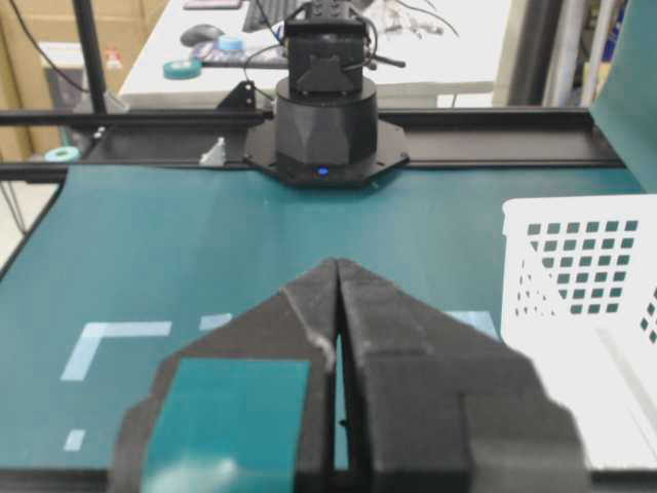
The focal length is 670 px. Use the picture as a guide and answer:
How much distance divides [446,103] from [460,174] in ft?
1.695

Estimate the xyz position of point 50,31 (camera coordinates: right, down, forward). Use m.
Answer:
(-0.944, -0.775, 2.290)

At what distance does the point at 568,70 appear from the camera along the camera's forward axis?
103.07 inches

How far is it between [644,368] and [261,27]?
1192mm

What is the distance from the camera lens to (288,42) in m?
0.743

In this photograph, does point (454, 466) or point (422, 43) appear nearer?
point (454, 466)

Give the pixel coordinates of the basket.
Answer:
[575,307]

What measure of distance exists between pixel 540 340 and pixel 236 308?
264mm

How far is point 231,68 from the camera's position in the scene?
49.97 inches

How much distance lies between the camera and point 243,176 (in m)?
0.813

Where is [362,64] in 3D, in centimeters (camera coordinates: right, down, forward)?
(4.3, -21.9, 76.0)

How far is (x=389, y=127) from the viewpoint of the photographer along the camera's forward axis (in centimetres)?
88.5

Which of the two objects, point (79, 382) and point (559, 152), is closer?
point (79, 382)

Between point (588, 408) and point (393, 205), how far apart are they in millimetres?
384

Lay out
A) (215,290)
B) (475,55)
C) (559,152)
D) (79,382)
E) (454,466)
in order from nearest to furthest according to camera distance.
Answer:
1. (454,466)
2. (79,382)
3. (215,290)
4. (559,152)
5. (475,55)

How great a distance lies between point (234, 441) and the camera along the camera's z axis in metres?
0.078

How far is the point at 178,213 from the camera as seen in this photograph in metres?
0.738

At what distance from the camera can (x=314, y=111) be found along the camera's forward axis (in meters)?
0.758
